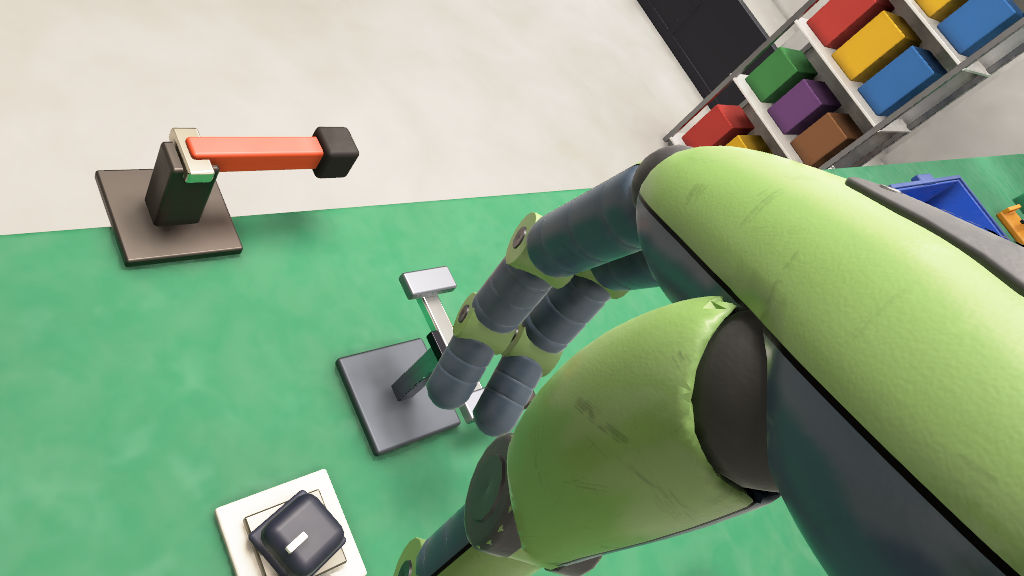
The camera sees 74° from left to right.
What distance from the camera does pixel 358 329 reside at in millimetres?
753

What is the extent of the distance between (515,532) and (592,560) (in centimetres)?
1.6

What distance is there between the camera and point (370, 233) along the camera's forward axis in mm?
834

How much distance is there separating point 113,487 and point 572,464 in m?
0.576

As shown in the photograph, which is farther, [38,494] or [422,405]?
[422,405]

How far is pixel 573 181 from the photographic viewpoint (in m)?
2.685

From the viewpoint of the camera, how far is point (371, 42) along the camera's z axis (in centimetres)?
243.1

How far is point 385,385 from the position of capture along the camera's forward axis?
0.721 meters

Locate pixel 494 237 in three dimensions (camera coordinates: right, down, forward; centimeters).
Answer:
(-2.4, -7.1, 95.5)

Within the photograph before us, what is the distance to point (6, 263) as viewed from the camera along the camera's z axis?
59.0 centimetres

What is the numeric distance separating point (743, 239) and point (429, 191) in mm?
2154

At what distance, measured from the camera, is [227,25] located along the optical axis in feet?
6.835

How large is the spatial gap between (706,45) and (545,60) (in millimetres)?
1203

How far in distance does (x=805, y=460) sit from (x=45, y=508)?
609 millimetres

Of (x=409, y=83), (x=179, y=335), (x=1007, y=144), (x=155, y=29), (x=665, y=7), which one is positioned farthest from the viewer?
(x=1007, y=144)

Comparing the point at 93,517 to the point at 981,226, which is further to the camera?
the point at 981,226

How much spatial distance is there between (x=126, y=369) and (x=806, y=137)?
2871 millimetres

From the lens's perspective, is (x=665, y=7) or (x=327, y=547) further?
(x=665, y=7)

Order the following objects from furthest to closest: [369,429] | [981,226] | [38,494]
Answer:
[981,226], [369,429], [38,494]

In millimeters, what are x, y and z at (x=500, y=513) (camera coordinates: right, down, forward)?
(-2, 38, 114)

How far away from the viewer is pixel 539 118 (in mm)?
2784

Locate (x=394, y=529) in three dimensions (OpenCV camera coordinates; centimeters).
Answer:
(-11.3, 23.3, 65.8)

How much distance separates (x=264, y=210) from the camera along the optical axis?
1.809 m
